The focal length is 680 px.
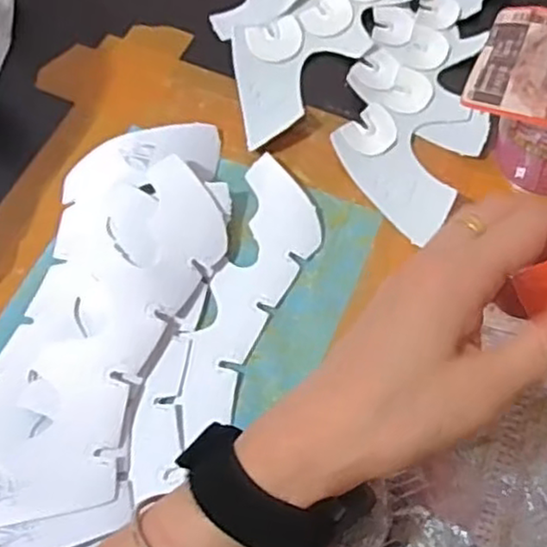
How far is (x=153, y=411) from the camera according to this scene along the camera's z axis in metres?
0.356

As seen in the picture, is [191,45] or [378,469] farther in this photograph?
[191,45]

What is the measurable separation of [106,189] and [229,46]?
13.1 centimetres

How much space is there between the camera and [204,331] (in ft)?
1.231

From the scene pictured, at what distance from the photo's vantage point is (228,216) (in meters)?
0.398

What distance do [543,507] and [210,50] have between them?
1.149 feet

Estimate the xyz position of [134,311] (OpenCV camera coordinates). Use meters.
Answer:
(-0.068, 0.021, 0.369)

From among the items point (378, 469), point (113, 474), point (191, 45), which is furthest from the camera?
point (191, 45)

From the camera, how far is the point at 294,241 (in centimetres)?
39.3

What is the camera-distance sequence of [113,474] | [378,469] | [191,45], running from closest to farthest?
[378,469], [113,474], [191,45]

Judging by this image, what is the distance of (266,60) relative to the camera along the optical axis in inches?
17.99

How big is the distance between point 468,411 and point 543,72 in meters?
0.202

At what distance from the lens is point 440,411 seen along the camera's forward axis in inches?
8.92

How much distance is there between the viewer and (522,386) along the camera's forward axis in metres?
0.226

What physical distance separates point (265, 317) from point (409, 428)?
6.23 inches

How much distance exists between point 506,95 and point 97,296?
23.5 centimetres

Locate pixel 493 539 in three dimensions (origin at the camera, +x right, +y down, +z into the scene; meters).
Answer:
(0.105, 0.127, 0.302)

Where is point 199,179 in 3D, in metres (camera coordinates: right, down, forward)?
(-0.037, -0.051, 0.399)

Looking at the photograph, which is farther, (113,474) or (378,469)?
(113,474)

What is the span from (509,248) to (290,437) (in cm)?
10.6

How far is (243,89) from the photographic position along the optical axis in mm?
452

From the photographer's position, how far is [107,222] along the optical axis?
39.9 cm
